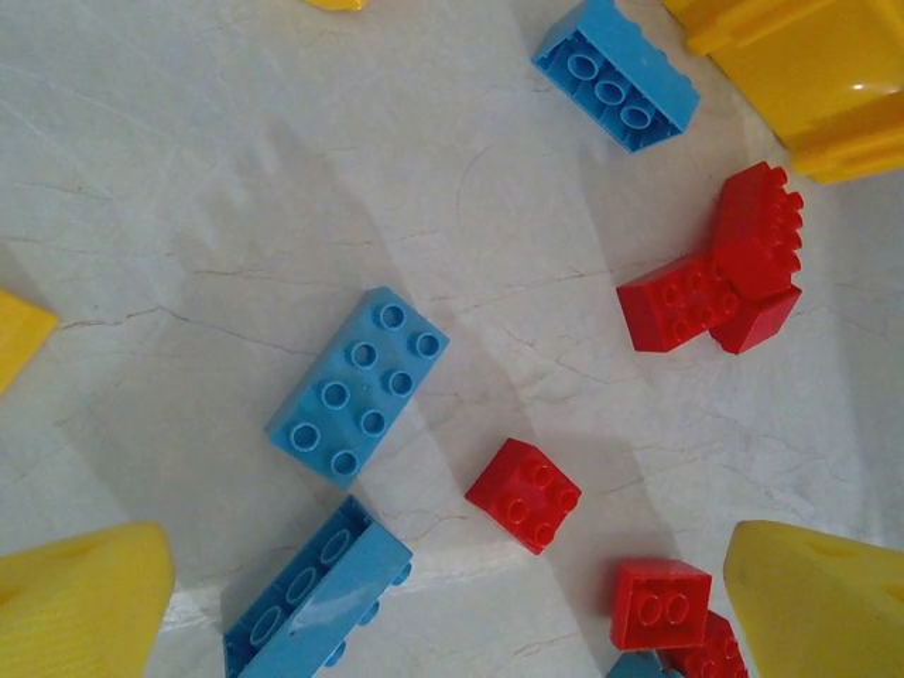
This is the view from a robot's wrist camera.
### Could you work out how far sideways the hand has to go to line up with the blue eight-stud brick at pixel 356,384?
A) 1 inch to the left
B) 1 inch to the right
A) 1 inch to the left

### Would you say the small red brick at pixel 524,495 is less than 2.7 inches from the gripper's fingertips?
A) No
B) Yes
A) No

### distance from camera to the blue eight-stud brick at pixel 356,384?
A) 5 inches
B) 3 inches
C) 7 inches
C) 7 inches

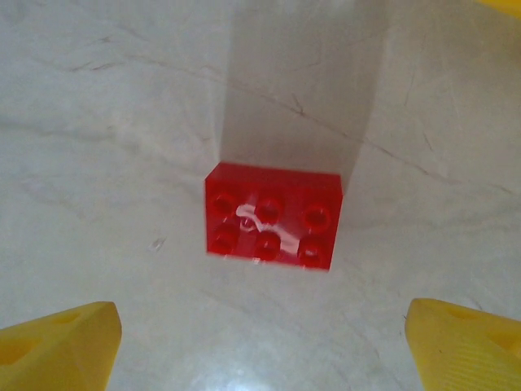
### distance from camera to the red lego at pixel 273,214?
A) 3 inches
B) 10 inches
C) 6 inches
D) 4 inches
D) 4 inches

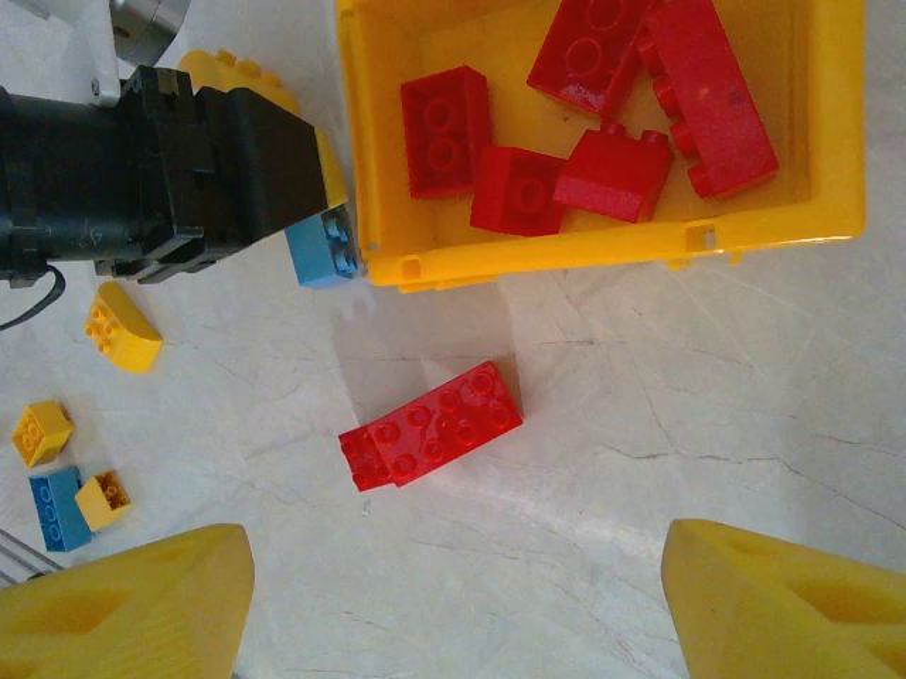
### distance from camera to the reds at pixel 609,171?
A) 8 inches
B) 5 inches
A) 8 inches

